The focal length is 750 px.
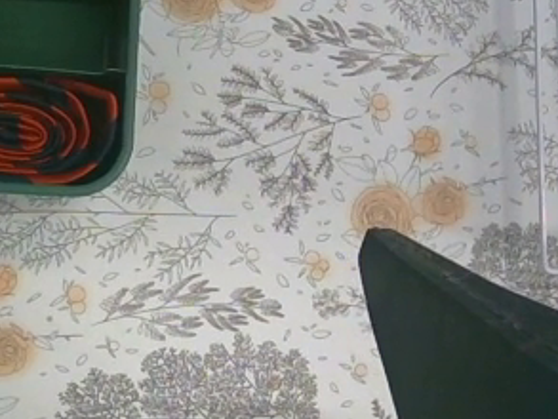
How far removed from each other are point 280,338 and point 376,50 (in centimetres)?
18.9

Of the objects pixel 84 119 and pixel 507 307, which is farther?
pixel 84 119

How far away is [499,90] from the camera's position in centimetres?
50.5

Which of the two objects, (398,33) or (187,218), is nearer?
(187,218)

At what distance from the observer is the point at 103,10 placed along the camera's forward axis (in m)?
0.434

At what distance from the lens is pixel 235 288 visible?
1.481 ft

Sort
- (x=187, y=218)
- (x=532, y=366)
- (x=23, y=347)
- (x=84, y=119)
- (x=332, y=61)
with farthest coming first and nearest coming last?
(x=332, y=61)
(x=187, y=218)
(x=23, y=347)
(x=84, y=119)
(x=532, y=366)

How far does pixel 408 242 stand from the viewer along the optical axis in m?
0.139

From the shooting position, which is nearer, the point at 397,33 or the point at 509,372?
the point at 509,372

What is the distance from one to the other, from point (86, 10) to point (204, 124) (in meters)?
0.099

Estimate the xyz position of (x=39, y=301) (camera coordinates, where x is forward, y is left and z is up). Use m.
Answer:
(0.420, 0.138, -0.054)

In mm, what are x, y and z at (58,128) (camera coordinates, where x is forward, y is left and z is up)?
(386, 117, 43)

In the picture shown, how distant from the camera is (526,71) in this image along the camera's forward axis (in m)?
0.510

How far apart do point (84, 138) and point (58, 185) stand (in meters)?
0.038

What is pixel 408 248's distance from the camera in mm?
136

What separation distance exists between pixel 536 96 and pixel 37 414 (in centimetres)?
36.8

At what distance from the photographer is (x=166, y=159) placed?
44.4 centimetres

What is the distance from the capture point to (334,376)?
0.464 meters

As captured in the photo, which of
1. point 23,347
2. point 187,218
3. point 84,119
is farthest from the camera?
point 187,218

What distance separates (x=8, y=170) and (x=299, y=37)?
0.667 feet

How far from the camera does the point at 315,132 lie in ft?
1.542

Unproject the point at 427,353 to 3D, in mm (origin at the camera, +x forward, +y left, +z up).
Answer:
(123, -22, -22)

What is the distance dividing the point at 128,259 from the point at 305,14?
0.189 metres
